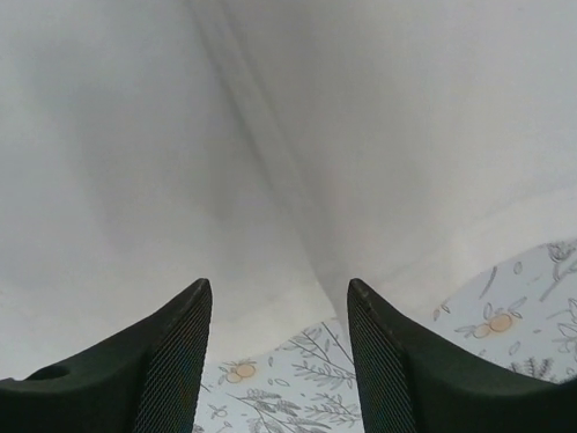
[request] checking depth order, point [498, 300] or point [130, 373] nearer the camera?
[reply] point [130, 373]
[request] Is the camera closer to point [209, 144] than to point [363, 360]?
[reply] No.
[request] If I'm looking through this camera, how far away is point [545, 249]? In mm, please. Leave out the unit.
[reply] 204
